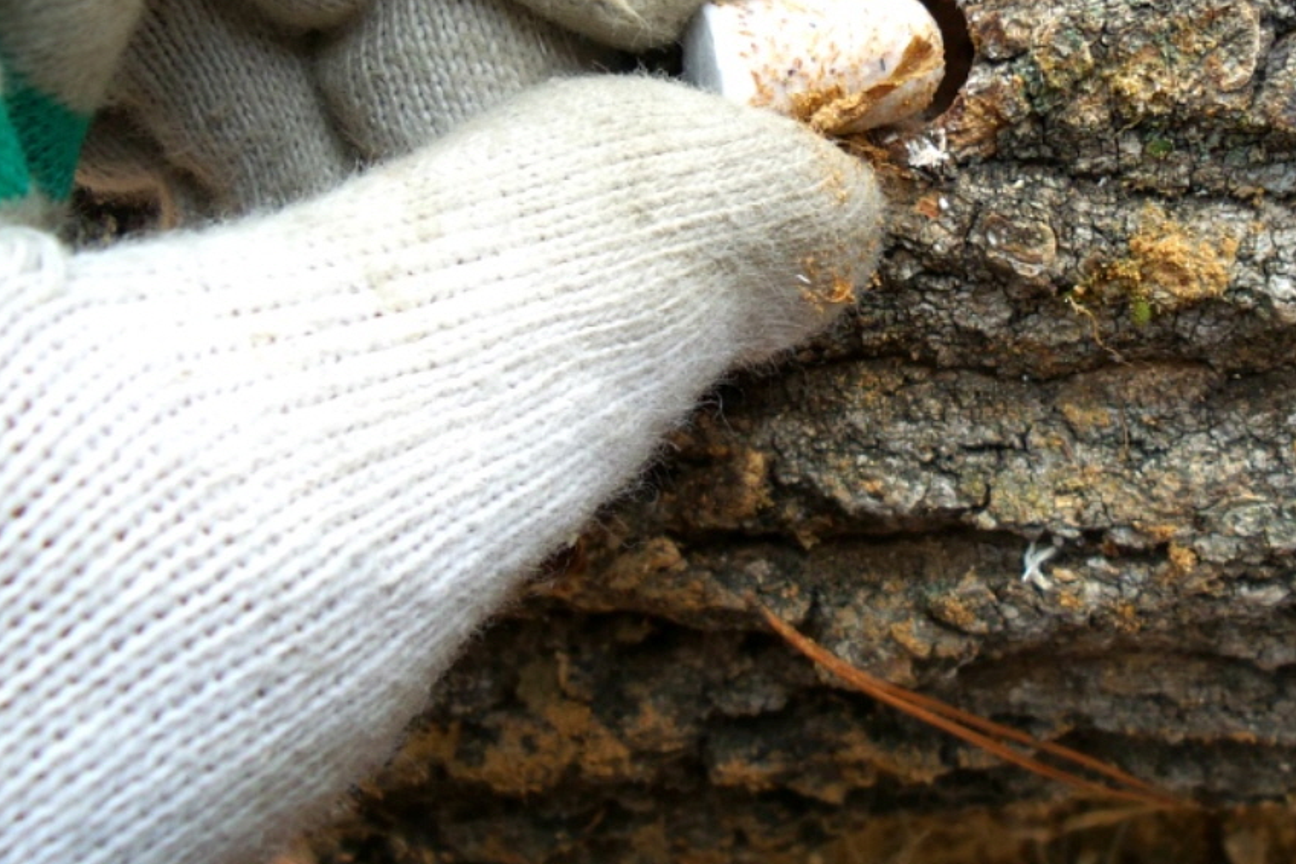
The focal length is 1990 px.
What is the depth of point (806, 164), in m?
0.163
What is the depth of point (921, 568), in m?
0.186
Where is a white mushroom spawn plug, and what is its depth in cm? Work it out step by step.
Location: (822, 57)
Opposite edges: (686, 45), (944, 66)
Span in the image = sqrt((944 - 686)^2 + (66 - 45)^2) = 259 px
Actual span ≈ 2.2 cm
Depth = focal length * actual span / span in the image = 1990 * 2.2 / 259 = 16.9 cm
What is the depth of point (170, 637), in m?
0.131
